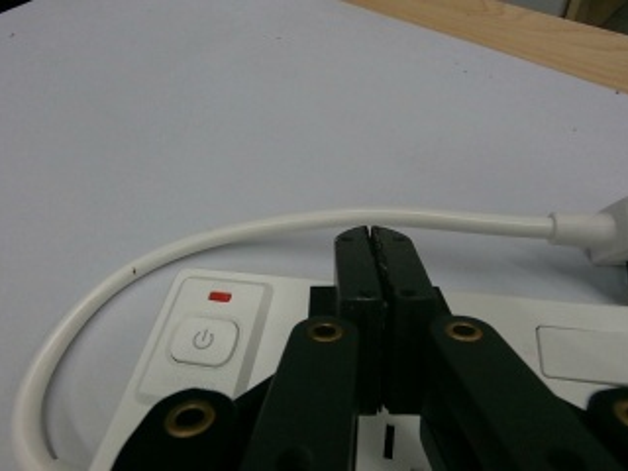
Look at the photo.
Operator: Does the power button @ 205,338 measure wider than 3 cm across?
Robot: No.
Operator: How distant is the power strip @ 591,348 from the power button @ 205,338? In centimeters, please. Leave out the unit.
Robot: 10.0
Operator: What's the distance from my viewpoint to the power button @ 205,338? In centimeters, please. Leave out the unit.
Robot: 11.7
